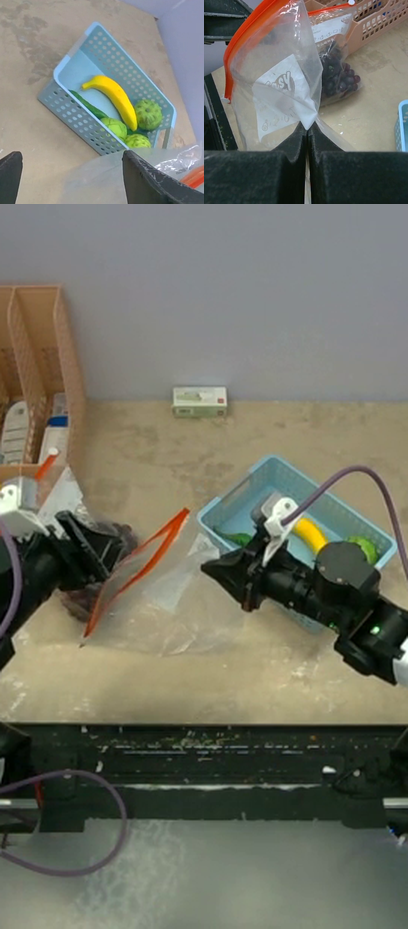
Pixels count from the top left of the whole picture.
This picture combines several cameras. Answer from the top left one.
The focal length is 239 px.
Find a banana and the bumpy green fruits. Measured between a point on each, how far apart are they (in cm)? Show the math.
Banana: at (115, 96), depth: about 54.2 cm
Bumpy green fruits: at (149, 113), depth: about 55.0 cm
Gap across the image: about 8.8 cm
Depth gap = 55.0 - 54.2 = 0.8 cm
Straight-line distance = sqrt(gap across the image^2 + depth gap^2) = sqrt(8.8^2 + 0.8^2) = 8.8 cm
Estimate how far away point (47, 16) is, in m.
0.540
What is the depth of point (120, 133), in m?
0.461
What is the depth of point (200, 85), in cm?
81.0
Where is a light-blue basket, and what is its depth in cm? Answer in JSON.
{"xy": [82, 126], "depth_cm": 44.2}
